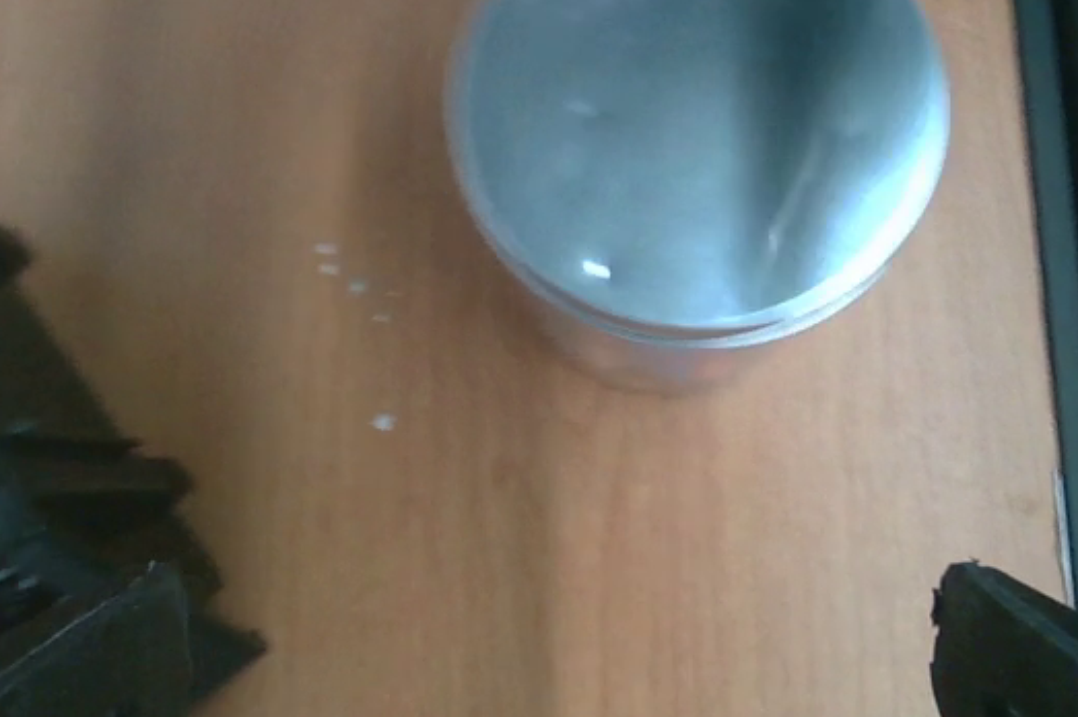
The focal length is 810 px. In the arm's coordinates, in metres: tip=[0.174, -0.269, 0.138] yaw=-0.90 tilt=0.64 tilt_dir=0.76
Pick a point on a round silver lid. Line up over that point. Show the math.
Round silver lid: pixel (697, 85)
Spot straight below the gripper: (591, 547)
Gap right in the picture ≈ 0.021 m
Gap up in the picture ≈ 0.084 m
Picture right, in the arm's axes = (cos(yaw), sin(yaw)) = (cos(-0.90), sin(-0.90)) = (0.622, -0.783)
Picture up, in the arm's axes = (-sin(yaw), cos(yaw)) = (0.783, 0.622)
Move = gap right * picture right + gap up * picture up = 0.021 * (0.622, -0.783) + 0.084 * (0.783, 0.622) = (0.079, 0.036) m
Target = tip + move = (0.174, -0.269) + (0.079, 0.036) = (0.253, -0.233) m
Distance to move = sqrt(0.079^2 + 0.036^2) = 0.087 m
Lined up to begin with (within 0.02 m)? 0.087 >= 0.02, so no
